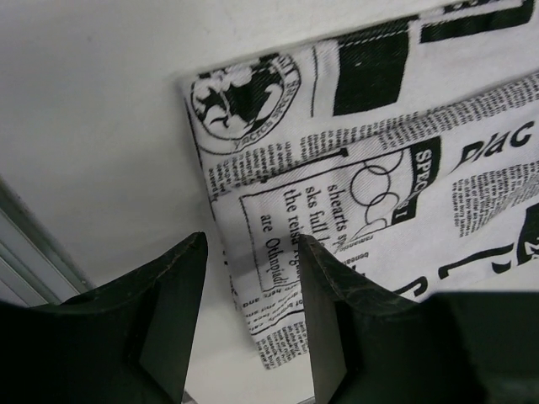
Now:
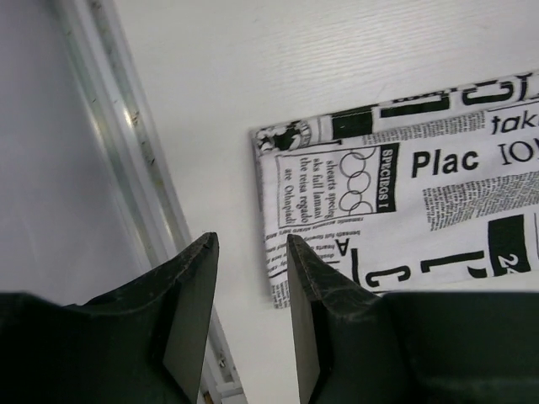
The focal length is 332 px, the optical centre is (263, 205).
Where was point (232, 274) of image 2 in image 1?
hidden
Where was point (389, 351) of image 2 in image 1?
on the gripper
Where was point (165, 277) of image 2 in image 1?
on the gripper
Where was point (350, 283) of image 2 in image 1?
on the gripper
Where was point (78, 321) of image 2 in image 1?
on the gripper
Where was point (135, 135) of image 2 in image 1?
out of view
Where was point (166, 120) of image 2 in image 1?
out of view
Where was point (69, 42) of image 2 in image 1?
out of view
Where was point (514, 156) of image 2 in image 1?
out of view
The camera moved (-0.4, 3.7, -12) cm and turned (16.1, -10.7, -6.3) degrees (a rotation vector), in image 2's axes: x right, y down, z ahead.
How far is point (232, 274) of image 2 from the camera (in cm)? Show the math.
In image 1: hidden, so can't triangulate
Depth by eye ≈ 28.4 cm
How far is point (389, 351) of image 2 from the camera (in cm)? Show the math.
In image 1: it moves with the camera, so can't triangulate
Depth by eye ≈ 3.7 cm
